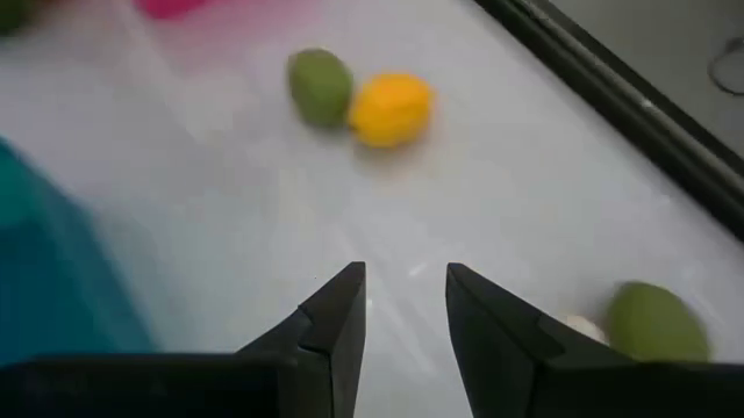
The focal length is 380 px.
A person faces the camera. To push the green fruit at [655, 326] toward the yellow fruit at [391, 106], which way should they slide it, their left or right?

right

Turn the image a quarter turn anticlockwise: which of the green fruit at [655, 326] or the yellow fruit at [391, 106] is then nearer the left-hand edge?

the yellow fruit

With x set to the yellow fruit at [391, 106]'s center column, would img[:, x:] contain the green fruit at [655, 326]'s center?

yes

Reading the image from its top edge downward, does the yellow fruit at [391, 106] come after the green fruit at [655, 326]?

no

